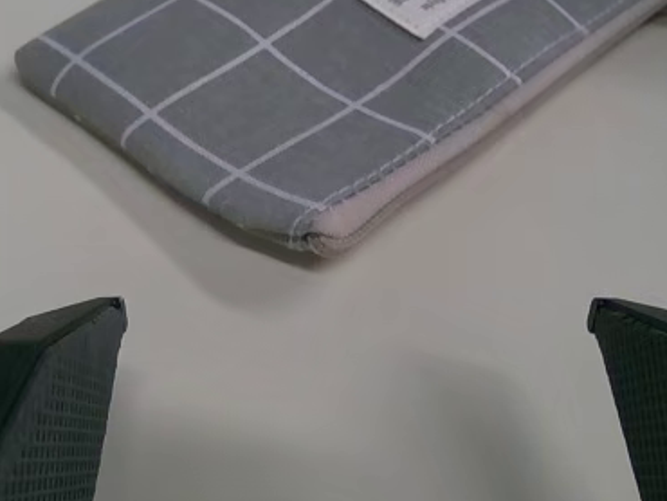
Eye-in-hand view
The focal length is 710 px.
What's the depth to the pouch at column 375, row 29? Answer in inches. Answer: 8 inches.
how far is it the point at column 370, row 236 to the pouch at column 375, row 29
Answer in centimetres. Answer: 7 centimetres.
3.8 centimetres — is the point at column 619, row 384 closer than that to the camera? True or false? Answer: False.
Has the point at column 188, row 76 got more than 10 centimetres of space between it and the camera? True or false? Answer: True.
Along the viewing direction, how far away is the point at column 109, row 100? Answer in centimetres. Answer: 19 centimetres.
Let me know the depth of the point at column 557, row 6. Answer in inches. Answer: 9 inches.
